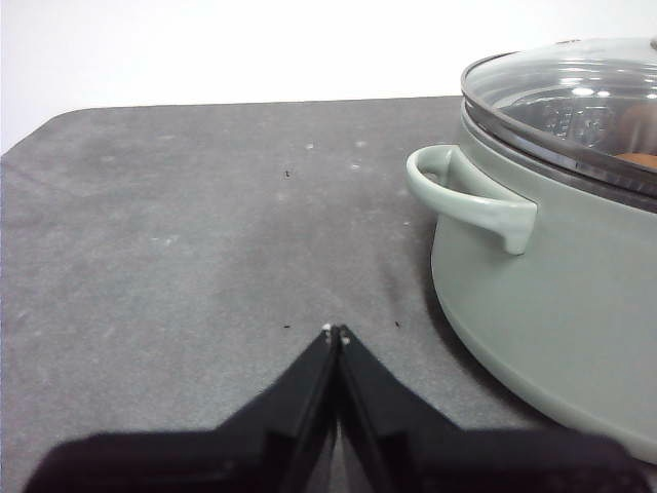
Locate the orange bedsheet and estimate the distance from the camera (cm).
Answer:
no orange bedsheet in this image
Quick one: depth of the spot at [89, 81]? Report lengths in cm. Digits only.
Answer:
68.0
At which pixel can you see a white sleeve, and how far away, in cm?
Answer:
not found
